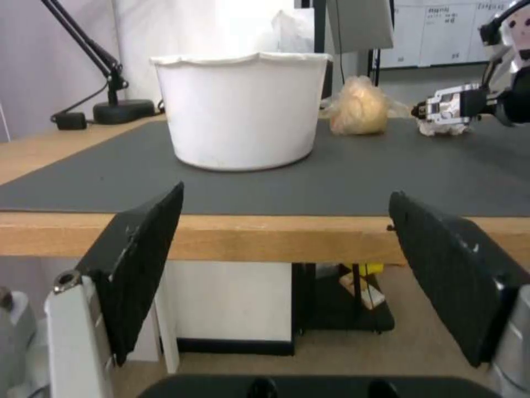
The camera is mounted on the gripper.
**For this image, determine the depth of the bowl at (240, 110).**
10.9 inches

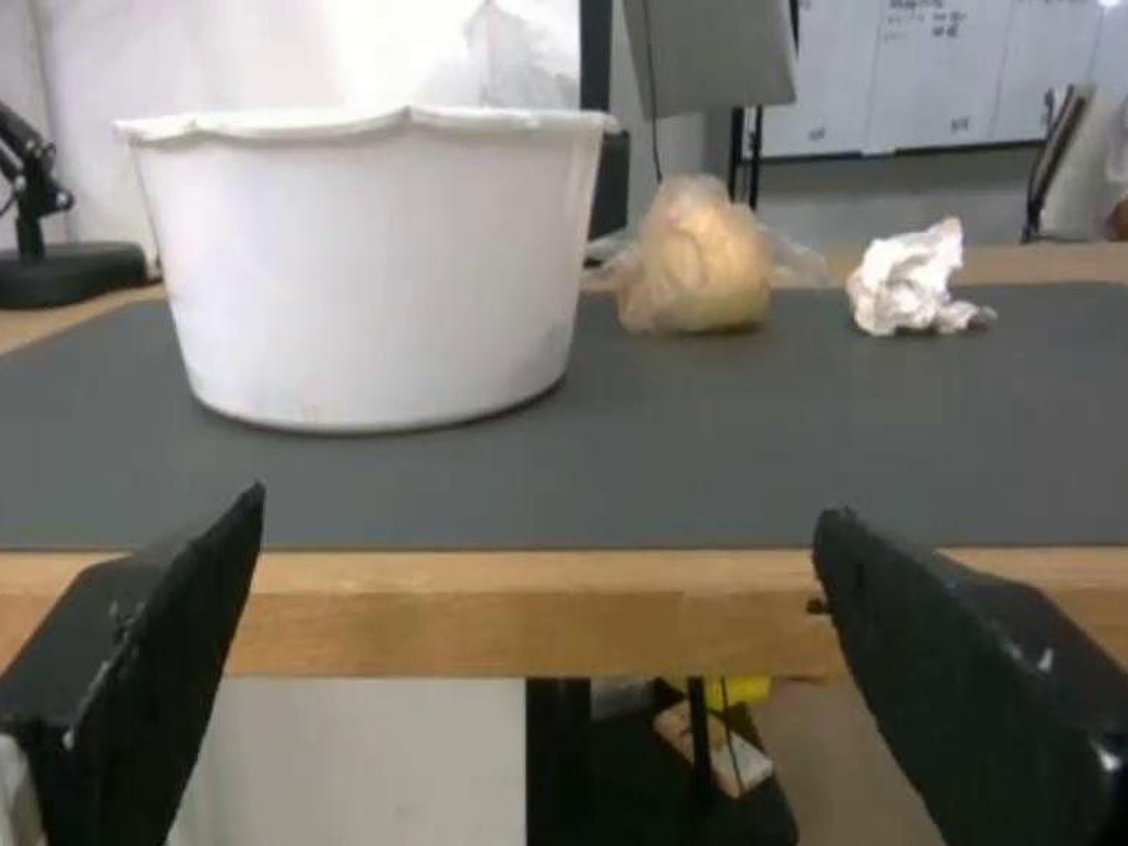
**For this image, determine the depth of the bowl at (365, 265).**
10.7 inches

